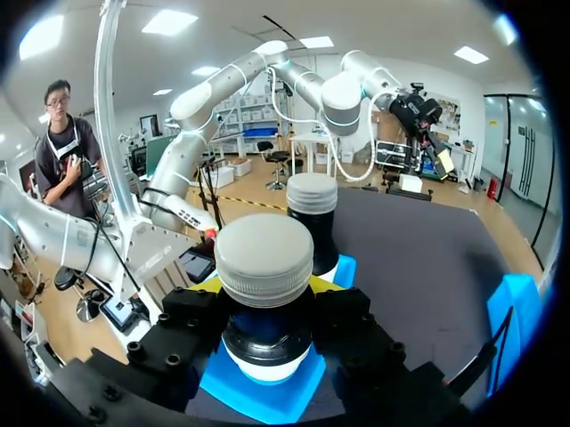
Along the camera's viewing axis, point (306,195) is 5.1 in out.
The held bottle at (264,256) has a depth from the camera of 2.9 in.
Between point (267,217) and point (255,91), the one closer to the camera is point (267,217).
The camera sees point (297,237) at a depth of 3.2 in.
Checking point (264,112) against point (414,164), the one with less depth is point (414,164).
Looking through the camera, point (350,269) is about 9.1 in away.
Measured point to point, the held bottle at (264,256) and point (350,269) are 7.9 in apart.
